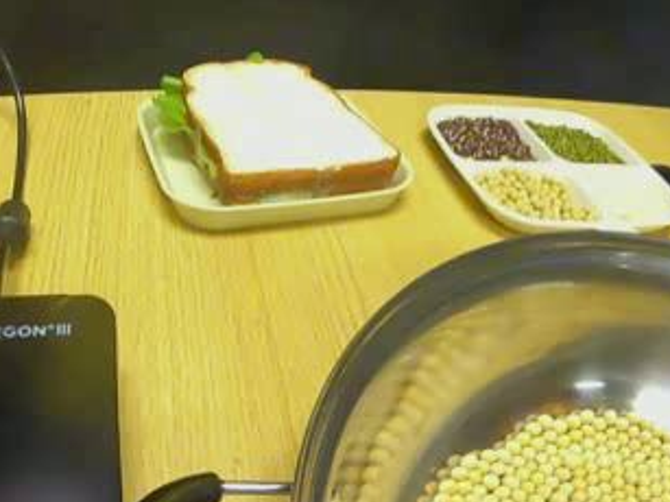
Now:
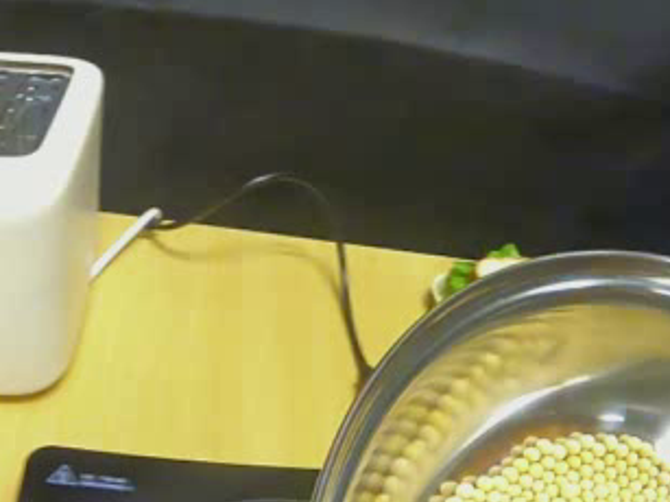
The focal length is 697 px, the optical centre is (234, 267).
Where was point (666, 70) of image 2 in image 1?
out of view
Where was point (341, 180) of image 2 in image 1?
[65, 40]
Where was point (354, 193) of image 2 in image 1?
[86, 53]
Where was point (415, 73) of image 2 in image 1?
out of view
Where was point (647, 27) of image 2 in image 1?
out of view
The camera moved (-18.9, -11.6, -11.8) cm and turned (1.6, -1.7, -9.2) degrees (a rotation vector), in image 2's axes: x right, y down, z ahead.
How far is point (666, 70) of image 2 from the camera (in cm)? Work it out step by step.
Match in image 1: out of view, so can't triangulate
Depth: about 58.4 cm
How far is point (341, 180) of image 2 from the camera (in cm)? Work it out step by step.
Match in image 1: (65, 40)
Lens distortion: too large to triangulate
Depth: about 65.4 cm
